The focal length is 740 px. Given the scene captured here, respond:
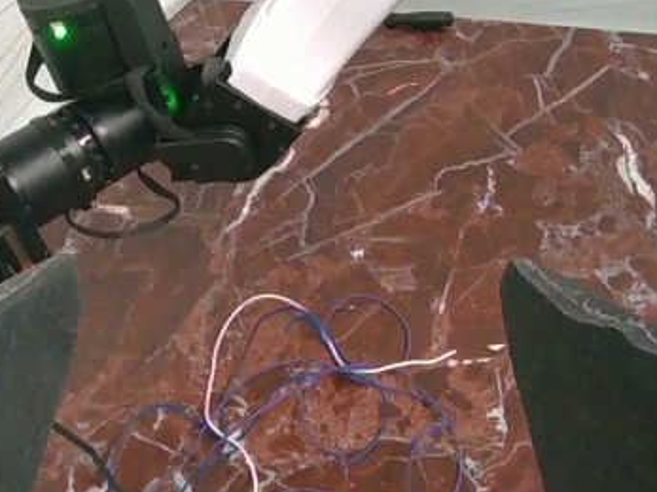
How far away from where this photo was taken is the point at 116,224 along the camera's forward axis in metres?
0.631

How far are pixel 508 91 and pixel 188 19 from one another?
41.7 centimetres

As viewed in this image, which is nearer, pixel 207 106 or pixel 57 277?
pixel 57 277

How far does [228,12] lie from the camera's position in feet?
2.878

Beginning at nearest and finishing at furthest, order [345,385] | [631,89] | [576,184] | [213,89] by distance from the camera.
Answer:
[213,89], [345,385], [576,184], [631,89]

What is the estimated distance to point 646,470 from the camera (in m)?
0.099

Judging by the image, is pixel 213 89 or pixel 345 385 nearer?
pixel 213 89

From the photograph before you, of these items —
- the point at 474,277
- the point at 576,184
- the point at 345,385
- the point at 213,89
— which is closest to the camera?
the point at 213,89

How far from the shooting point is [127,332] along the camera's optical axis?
0.545 m

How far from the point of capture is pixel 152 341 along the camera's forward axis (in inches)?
21.08

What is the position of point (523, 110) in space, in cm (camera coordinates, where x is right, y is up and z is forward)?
(17.1, 12.0, 65.3)

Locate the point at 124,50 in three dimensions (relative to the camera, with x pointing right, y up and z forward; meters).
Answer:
(-0.117, 0.112, 0.412)

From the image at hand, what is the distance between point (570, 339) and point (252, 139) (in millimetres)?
343

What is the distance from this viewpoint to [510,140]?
630 mm

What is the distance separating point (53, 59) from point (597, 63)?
1.630 feet

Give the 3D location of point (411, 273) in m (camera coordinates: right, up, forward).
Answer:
(0.060, -0.019, 0.544)

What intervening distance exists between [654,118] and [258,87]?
14.56 inches

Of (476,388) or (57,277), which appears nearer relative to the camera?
(57,277)

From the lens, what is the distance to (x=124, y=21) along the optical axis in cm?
40.1

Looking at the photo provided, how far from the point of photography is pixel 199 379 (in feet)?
1.659

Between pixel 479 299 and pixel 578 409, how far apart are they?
1.323 ft

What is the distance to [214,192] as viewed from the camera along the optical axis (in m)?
0.641

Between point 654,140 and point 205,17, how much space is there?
1.748 feet
